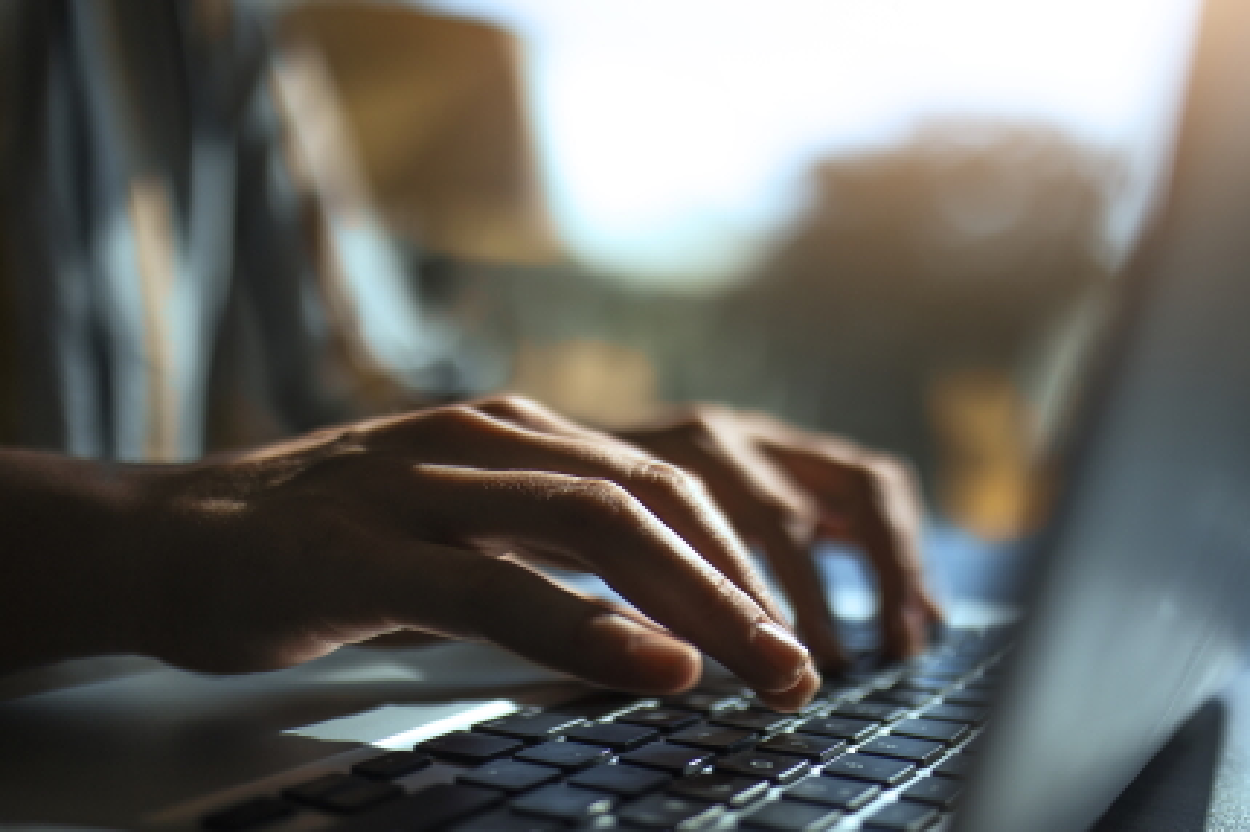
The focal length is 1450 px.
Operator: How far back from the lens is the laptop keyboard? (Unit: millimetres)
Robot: 246
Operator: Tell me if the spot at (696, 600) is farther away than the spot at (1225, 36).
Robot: yes
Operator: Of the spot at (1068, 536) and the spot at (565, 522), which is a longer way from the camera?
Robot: spot at (565, 522)
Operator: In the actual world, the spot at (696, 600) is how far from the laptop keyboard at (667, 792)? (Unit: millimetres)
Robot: 57
